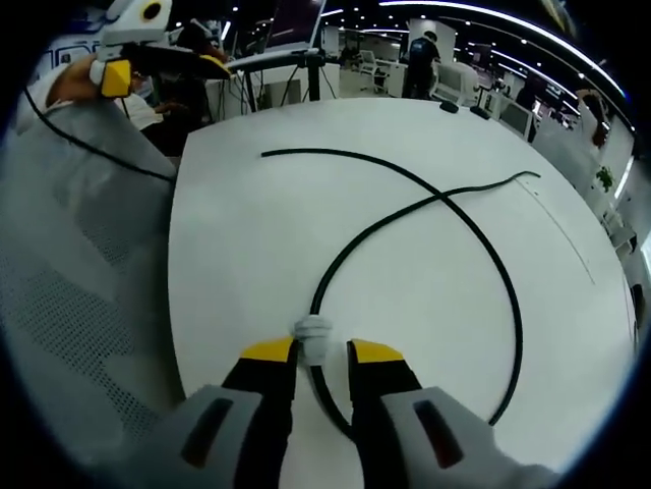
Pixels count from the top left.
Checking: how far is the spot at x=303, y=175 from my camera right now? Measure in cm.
24.8 cm
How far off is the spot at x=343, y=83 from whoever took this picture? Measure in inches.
146.4 in
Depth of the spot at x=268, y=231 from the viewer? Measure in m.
0.194 m
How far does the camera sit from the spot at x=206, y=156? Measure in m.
0.297 m
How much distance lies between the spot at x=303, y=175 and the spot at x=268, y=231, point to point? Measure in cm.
9.4 cm
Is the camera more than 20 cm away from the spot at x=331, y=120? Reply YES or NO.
YES
